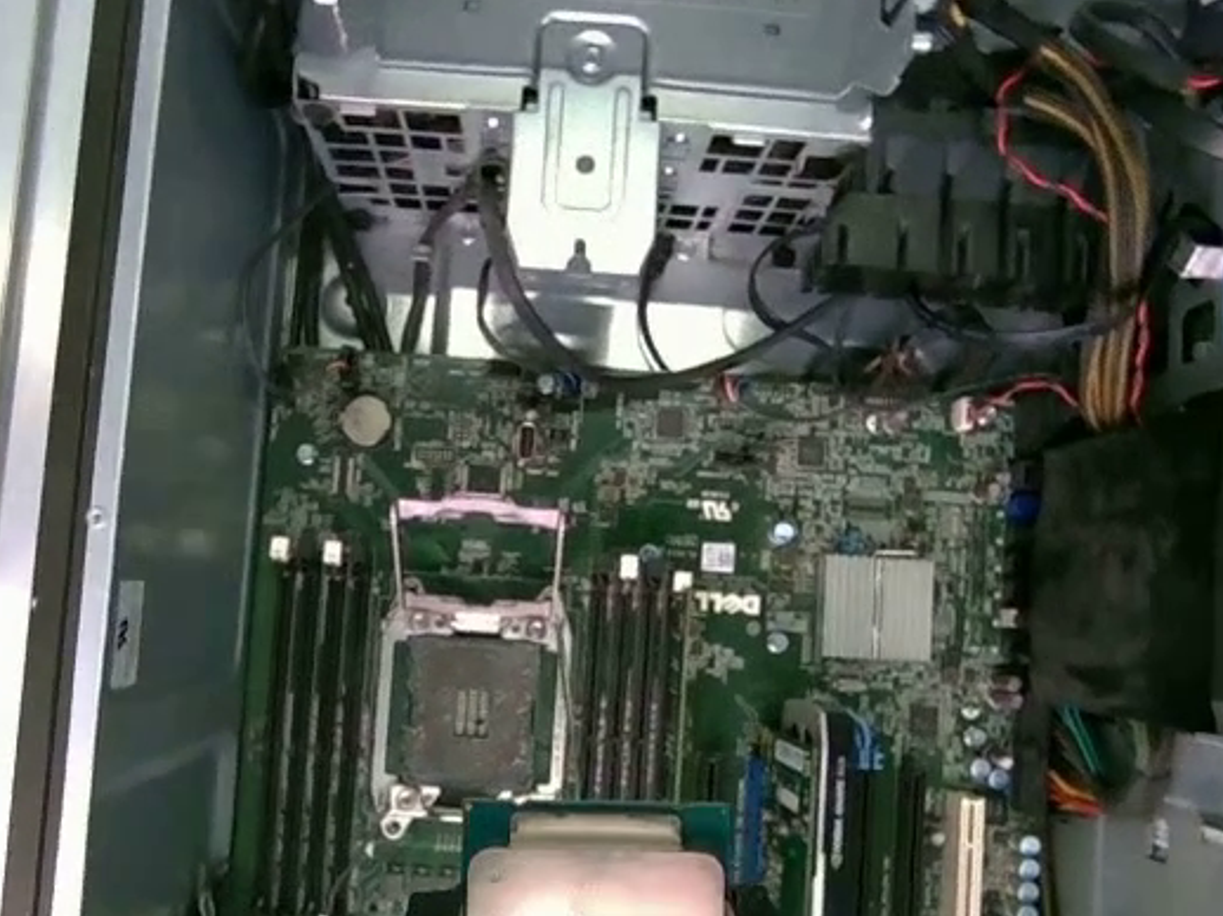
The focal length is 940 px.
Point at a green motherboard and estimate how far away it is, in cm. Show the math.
Position in the image: (532, 589)
Edge pixels: (248, 681), (1013, 709)
Size in pixels = √((1013 - 248)² + (709 - 681)²) = 766 px
True size ≈ 30.6 cm
Depth = focal length × true size / size in pixels = 940 × 30.6 / 766 = 37.6 cm
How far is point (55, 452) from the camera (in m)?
0.227
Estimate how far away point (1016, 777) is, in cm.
36.7
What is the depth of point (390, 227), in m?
0.403
